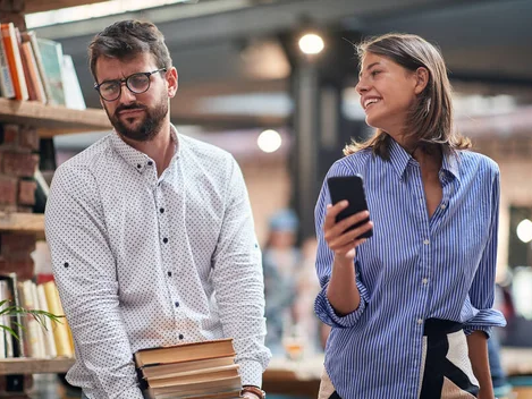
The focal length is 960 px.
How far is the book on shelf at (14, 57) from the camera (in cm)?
313.1
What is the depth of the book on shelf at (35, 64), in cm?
323.0
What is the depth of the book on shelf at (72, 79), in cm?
339.3
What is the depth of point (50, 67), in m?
3.29
